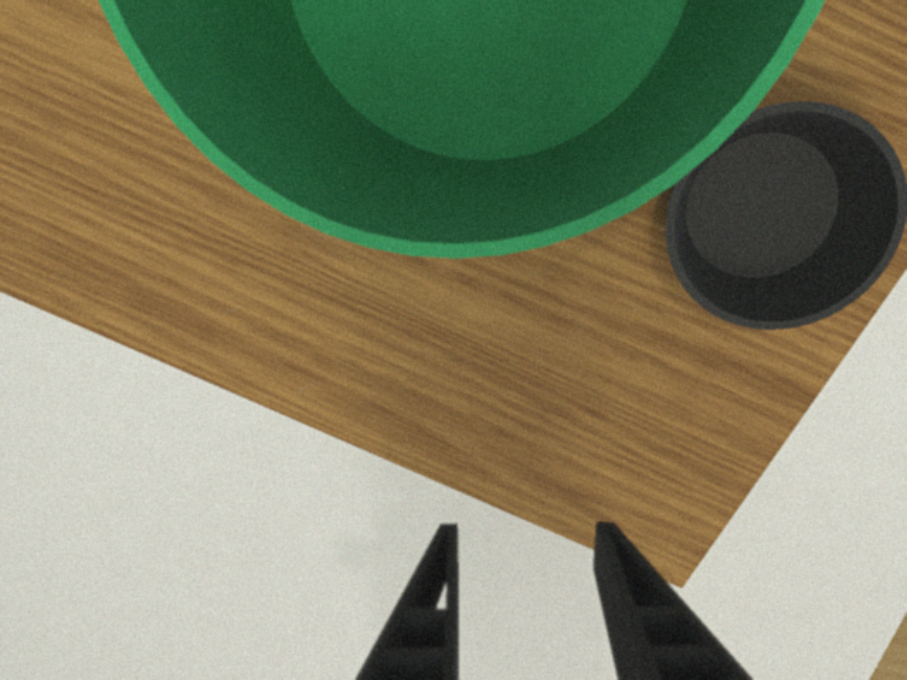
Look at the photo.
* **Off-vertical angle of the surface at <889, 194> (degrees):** 12 deg
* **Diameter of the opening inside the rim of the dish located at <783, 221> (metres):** 0.083 m
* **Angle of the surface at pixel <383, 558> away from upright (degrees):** 90 deg
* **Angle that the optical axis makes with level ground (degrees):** 68 deg
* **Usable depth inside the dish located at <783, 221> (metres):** 0.031 m
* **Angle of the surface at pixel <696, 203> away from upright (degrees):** 89 deg
